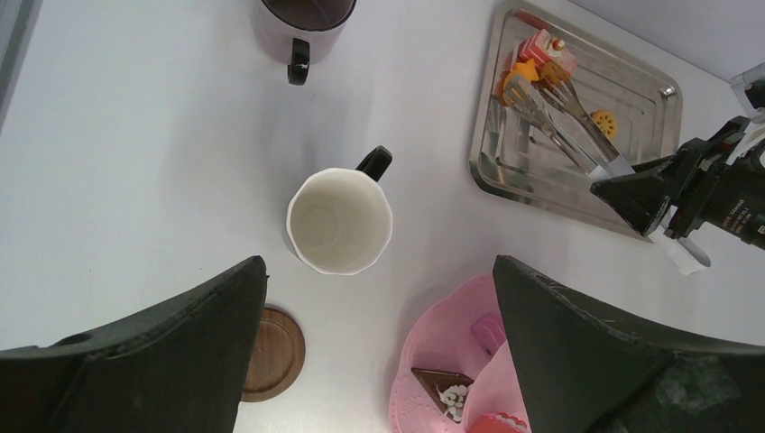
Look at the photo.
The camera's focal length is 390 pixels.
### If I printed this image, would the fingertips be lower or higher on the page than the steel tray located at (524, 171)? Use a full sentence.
The fingertips are lower in the image.

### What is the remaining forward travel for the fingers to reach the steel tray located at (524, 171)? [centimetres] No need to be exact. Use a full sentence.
The forward offset of the steel tray located at (524, 171) from the gripper's fingertips along the gripper's pointing direction is 28 centimetres.

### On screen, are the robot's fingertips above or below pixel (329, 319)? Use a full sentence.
In the picture, the robot's fingertips are above pixel (329, 319).

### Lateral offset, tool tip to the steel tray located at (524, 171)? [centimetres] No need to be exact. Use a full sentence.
The horizontal offset in the image from the tool tip to the steel tray located at (524, 171) is 18 centimetres to the right.

